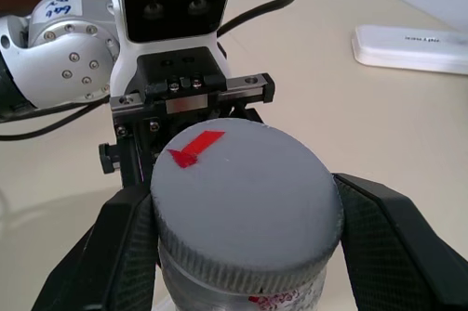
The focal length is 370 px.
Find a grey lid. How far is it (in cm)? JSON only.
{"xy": [249, 216], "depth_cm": 8.4}
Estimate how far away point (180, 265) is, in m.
0.083
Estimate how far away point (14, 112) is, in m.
0.221
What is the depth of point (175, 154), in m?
0.099
